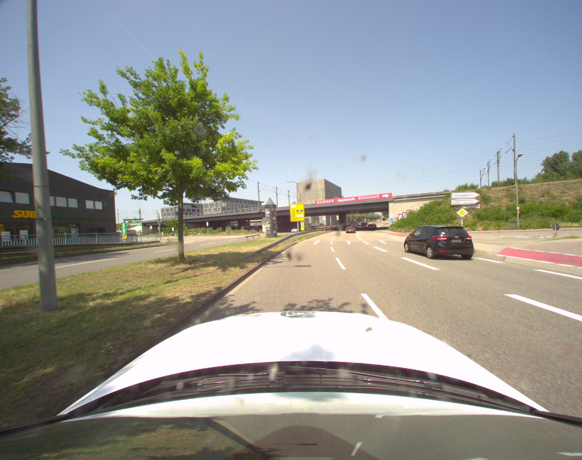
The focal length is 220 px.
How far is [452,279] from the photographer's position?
6255 millimetres

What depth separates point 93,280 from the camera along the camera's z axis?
6169mm

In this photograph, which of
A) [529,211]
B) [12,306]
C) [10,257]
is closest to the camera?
[12,306]

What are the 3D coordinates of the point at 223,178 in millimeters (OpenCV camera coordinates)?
(-2594, -1774, 7866)

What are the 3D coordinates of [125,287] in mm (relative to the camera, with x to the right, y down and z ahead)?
(-4262, 1465, 5486)

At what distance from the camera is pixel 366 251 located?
43.6 feet

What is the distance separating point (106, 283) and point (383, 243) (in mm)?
18901

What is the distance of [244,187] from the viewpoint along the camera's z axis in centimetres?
937

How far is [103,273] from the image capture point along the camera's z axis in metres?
7.07

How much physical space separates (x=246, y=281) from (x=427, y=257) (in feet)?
29.2

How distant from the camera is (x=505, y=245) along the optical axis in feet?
48.4

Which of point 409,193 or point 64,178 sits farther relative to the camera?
point 409,193

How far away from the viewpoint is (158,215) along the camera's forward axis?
21471 mm

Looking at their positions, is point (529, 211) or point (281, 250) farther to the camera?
point (529, 211)

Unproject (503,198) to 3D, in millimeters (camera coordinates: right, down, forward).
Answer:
(31947, -4590, 33385)

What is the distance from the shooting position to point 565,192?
100 feet

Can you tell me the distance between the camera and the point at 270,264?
917 centimetres

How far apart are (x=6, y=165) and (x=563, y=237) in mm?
36898

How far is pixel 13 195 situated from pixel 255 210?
49728 millimetres

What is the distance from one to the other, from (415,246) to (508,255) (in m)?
4.32

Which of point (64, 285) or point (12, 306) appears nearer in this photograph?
point (12, 306)

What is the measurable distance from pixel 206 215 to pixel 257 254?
7433 cm

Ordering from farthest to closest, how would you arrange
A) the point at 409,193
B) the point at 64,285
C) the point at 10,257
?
the point at 409,193, the point at 10,257, the point at 64,285
